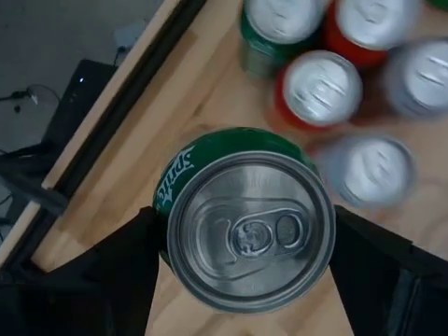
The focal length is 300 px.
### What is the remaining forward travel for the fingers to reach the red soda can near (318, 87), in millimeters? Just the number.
143

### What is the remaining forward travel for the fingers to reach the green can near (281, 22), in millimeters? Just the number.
159

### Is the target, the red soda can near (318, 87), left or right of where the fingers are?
right

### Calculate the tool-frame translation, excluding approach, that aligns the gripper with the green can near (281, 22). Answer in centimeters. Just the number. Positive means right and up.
(4.6, 8.3)

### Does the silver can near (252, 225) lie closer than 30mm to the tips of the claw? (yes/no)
yes

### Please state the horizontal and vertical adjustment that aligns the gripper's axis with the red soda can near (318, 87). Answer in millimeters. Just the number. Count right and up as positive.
(75, 37)

